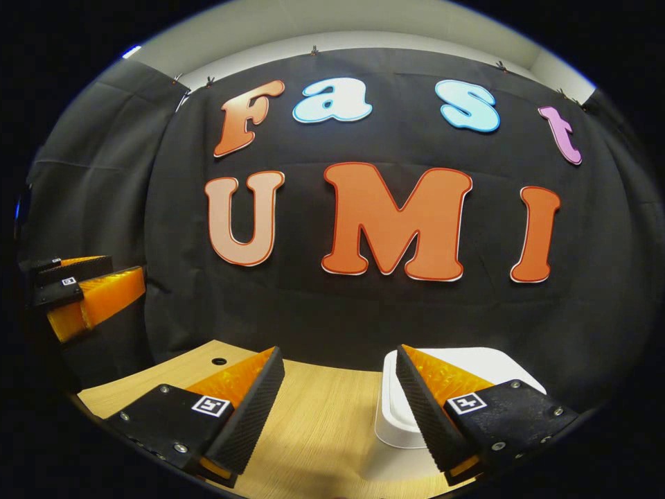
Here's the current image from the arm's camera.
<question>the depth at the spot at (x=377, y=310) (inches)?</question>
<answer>21.9 inches</answer>
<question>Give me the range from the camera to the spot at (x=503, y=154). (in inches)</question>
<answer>15.2 inches</answer>
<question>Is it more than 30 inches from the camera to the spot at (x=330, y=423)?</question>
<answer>no</answer>
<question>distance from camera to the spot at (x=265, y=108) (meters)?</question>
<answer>0.540 meters</answer>
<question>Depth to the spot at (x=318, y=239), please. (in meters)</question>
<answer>0.562 meters</answer>
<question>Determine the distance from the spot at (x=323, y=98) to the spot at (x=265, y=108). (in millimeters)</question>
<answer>192 millimeters</answer>
